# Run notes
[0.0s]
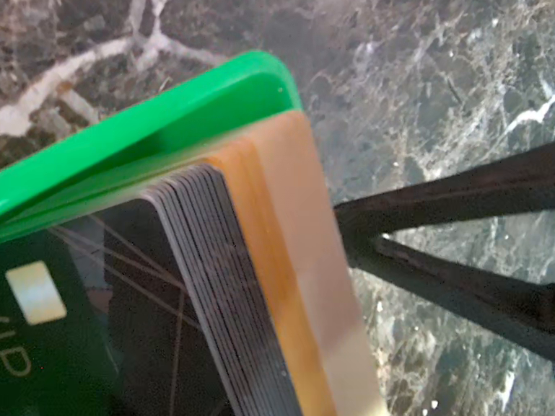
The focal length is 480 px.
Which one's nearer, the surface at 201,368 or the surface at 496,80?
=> I'd say the surface at 201,368.
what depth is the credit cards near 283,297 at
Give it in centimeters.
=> The camera is 10.2 cm from the credit cards near 283,297.
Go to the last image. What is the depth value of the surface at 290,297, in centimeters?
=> Estimated at 10.3 cm.
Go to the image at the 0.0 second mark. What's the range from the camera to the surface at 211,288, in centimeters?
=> Somewhere near 8.6 cm.
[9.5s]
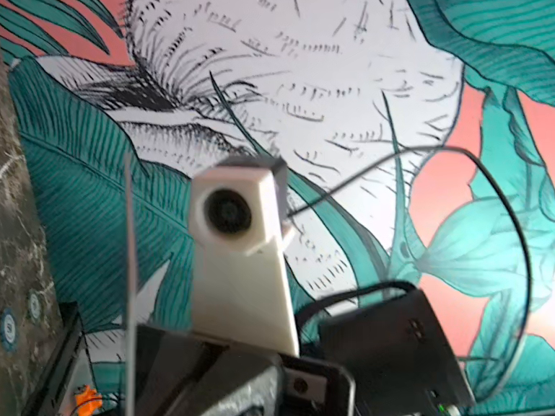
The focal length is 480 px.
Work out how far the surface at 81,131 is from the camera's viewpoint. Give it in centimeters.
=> Roughly 66.9 cm.
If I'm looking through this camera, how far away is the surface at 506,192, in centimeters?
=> Depth: 81.2 cm.
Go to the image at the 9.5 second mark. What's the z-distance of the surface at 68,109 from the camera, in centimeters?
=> 66.0 cm from the camera.
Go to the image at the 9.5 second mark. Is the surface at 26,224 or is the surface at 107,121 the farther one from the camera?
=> The surface at 107,121, it's more distant.
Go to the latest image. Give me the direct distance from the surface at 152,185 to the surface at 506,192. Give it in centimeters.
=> Somewhere around 49.6 cm.
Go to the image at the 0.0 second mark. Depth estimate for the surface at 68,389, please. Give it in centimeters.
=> 8.8 cm from the camera.
